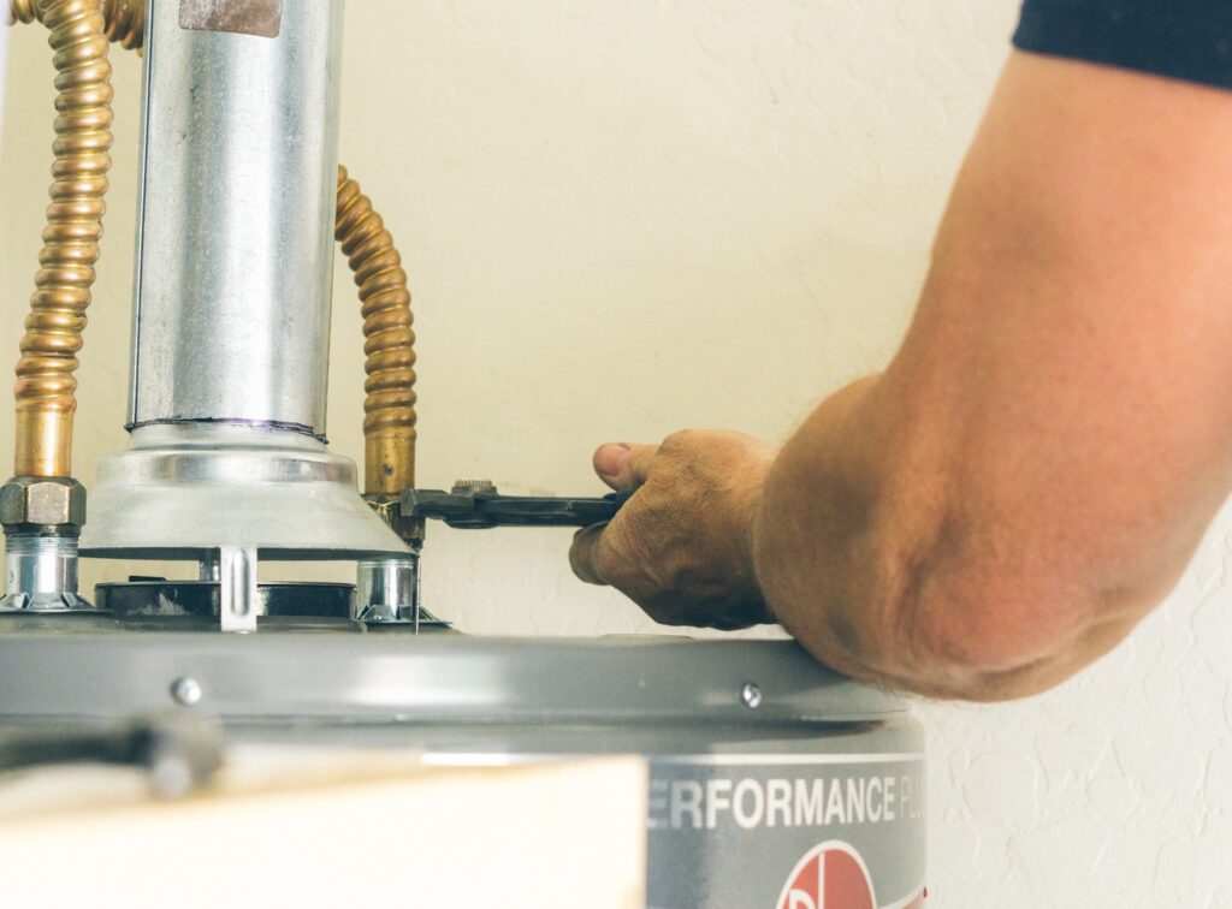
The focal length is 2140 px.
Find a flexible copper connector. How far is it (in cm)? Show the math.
Position in the image: (380, 343)
Endpoints: (344, 167), (398, 493)
Apparent size = sqrt((398 - 344)^2 + (493 - 167)^2) = 330 px
Real size: about 19.0 cm
Depth = focal length * real size / apparent size = 2140 * 19.0 / 330 = 123.2 cm
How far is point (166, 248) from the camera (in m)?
1.03
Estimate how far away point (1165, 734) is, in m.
1.27
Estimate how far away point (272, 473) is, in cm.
100.1
